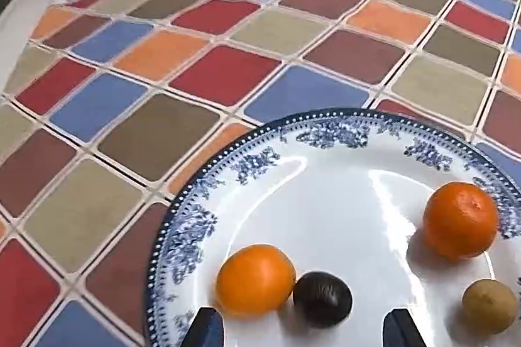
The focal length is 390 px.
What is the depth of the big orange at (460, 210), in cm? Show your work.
Actual size ≈ 3.8 cm
Endpoints: (460, 181), (460, 259)
Size in pixels = 259 - 181 = 78 px
Distance = focal length × actual size / size in pixels = 390 × 3.8 / 78 = 19.0 cm
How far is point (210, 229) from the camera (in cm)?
19.6
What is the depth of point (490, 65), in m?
0.298
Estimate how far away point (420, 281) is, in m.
0.188
